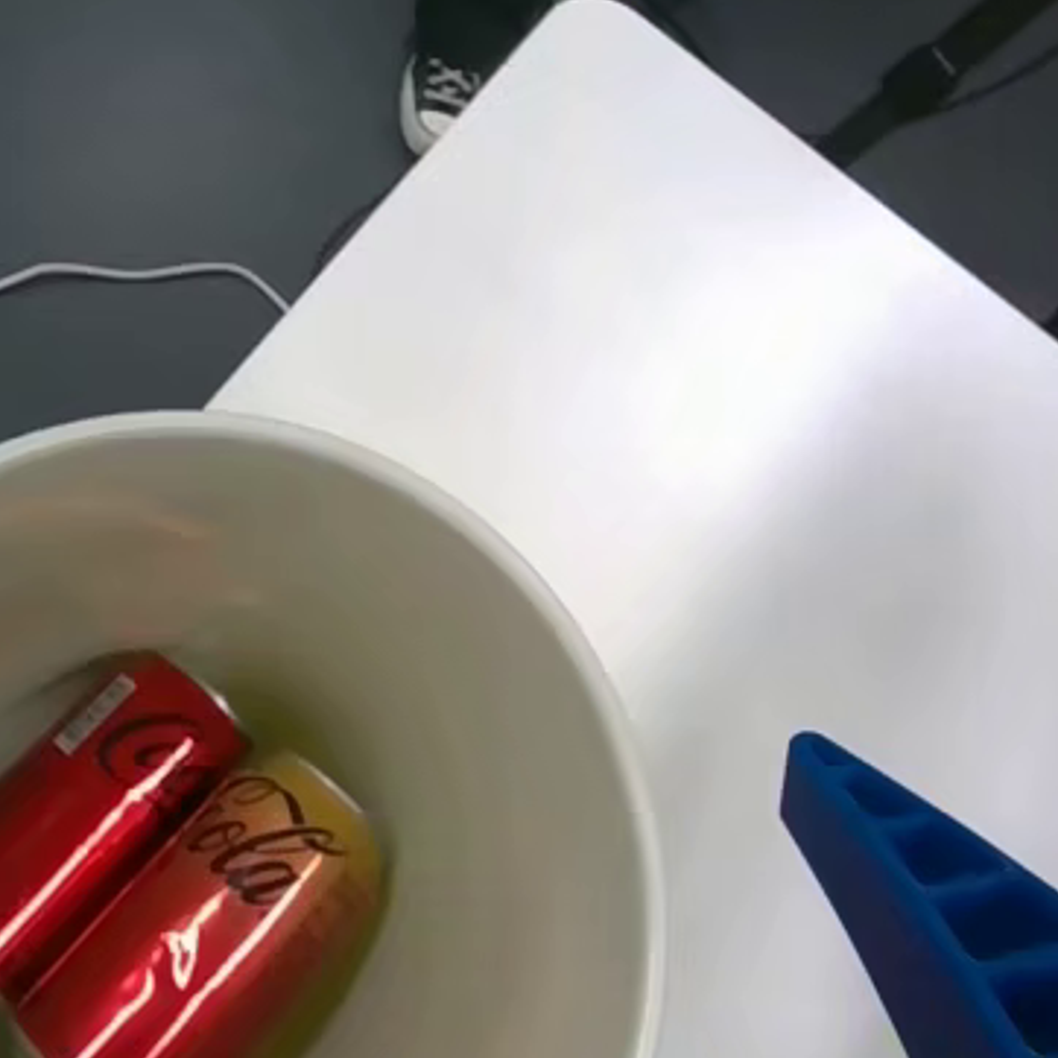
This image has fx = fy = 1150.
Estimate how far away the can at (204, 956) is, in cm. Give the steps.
Real span ≈ 6.4 cm
Edge pixels: (129, 888), (285, 1030)
Apparent span = √((285 − 129)² + (1030 − 888)²) = 211 px
Depth = focal length × real span / apparent span = 1150 × 6.4 / 211 = 34.9 cm
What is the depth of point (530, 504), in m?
0.552
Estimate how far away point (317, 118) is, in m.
1.523
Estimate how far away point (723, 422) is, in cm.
59.8
